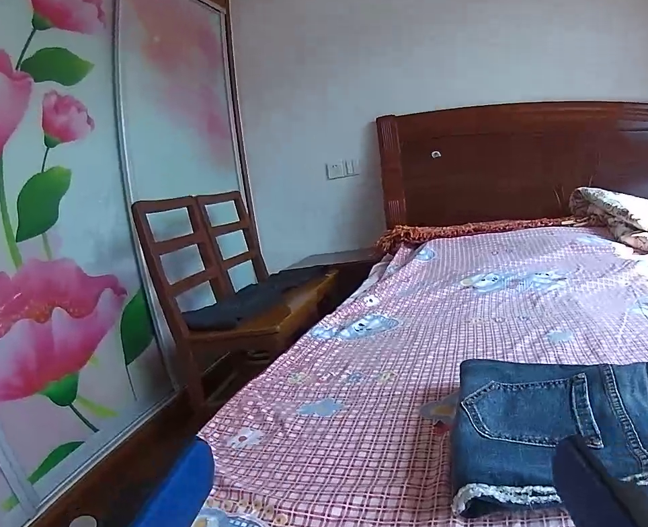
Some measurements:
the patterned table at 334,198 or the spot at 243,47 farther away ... not in frame
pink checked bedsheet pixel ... 355,480
